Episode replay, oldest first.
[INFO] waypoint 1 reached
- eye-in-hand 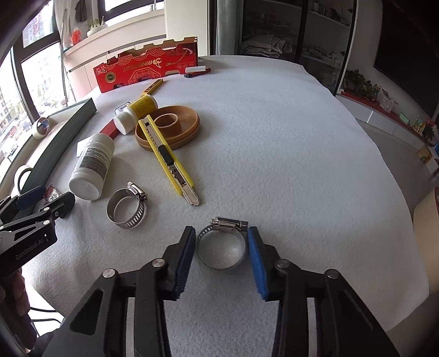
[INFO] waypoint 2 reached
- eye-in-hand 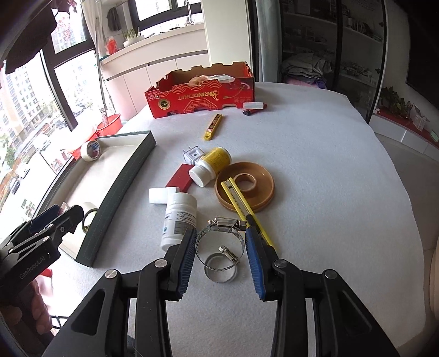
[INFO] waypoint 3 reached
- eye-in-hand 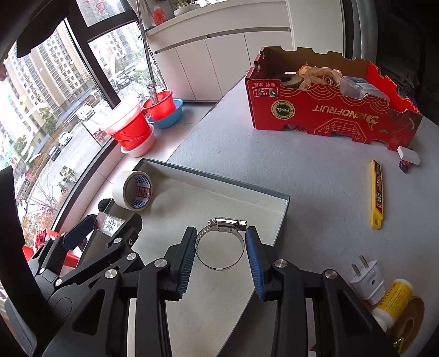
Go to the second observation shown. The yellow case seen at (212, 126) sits 346 millimeters from the camera.
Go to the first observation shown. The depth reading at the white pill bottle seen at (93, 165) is 128 millimeters.
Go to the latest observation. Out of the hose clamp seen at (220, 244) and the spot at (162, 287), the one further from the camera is the hose clamp seen at (220, 244).
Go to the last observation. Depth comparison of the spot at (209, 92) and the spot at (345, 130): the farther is the spot at (209, 92).
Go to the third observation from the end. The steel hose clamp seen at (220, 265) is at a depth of 113 millimeters.
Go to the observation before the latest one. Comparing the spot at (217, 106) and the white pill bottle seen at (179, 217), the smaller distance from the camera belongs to the white pill bottle seen at (179, 217).
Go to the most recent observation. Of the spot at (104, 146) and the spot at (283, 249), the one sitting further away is the spot at (104, 146).
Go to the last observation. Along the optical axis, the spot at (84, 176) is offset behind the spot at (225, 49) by 206 millimeters.
